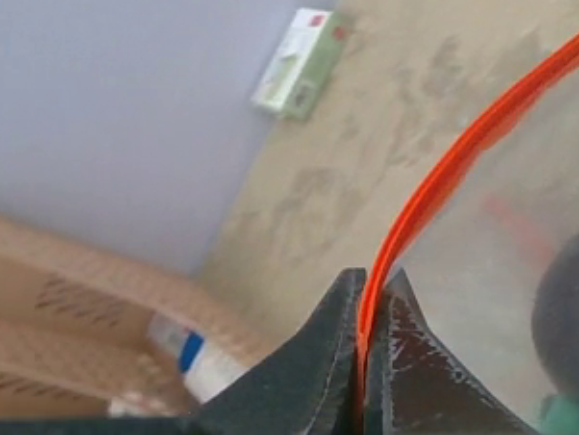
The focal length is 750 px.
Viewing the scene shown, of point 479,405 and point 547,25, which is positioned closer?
point 479,405

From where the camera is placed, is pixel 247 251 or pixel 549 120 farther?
pixel 247 251

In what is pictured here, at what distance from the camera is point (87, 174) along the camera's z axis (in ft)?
2.358

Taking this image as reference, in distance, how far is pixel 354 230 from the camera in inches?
26.02

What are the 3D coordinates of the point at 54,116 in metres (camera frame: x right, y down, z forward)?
(-0.202, -0.090, 0.687)

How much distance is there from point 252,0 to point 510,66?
28.2cm

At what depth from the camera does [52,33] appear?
2.177 feet

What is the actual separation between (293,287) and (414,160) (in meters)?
0.162

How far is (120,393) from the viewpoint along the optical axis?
65.9 cm

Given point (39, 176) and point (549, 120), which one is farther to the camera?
point (39, 176)

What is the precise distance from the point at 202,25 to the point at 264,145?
139 millimetres

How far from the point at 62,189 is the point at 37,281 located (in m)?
0.085

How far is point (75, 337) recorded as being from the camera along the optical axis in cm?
75.0

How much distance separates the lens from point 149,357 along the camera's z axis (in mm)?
780

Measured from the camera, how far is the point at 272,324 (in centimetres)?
69.7

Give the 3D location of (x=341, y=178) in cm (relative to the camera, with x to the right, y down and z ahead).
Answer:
(4.9, -3.7, 69.2)

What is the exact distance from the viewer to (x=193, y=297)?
72.2cm

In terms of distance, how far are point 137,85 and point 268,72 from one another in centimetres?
13.2

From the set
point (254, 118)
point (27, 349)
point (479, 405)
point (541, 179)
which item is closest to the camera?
point (479, 405)

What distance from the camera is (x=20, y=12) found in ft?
2.115

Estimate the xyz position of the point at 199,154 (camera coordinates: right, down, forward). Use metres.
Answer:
(-0.088, -0.064, 0.771)

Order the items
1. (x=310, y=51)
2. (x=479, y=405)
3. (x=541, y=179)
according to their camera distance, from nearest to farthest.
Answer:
1. (x=479, y=405)
2. (x=541, y=179)
3. (x=310, y=51)
